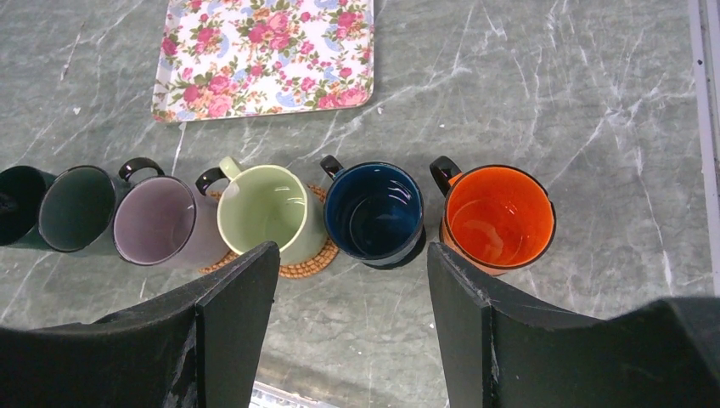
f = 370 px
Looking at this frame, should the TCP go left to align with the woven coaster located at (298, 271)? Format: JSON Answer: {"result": true}
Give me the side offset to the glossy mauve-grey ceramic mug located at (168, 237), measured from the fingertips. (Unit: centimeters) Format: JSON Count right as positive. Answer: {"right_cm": -22.0}
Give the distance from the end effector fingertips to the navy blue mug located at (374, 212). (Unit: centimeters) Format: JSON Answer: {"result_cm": 25.7}
